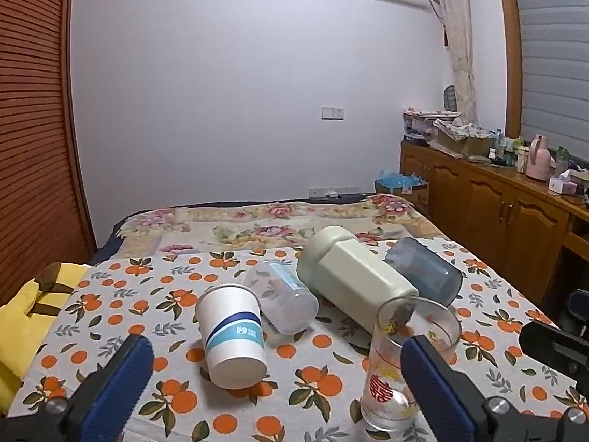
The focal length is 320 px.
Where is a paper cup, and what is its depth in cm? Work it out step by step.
Position in the image: (227, 310)
Edges: (203, 342), (261, 329)
Size in the image = √((261 - 203)² + (342 - 329)²) = 59 px
Physical size ≈ 5.5 cm
Distance from the camera = focal length · physical size / size in the image = 320 · 5.5 / 59 = 29.8 cm
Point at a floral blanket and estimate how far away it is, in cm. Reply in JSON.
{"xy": [178, 230], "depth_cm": 123.7}
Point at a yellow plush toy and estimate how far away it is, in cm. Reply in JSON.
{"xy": [20, 324], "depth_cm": 41.3}
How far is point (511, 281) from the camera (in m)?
1.34
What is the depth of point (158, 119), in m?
1.96
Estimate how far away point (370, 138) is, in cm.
227.8
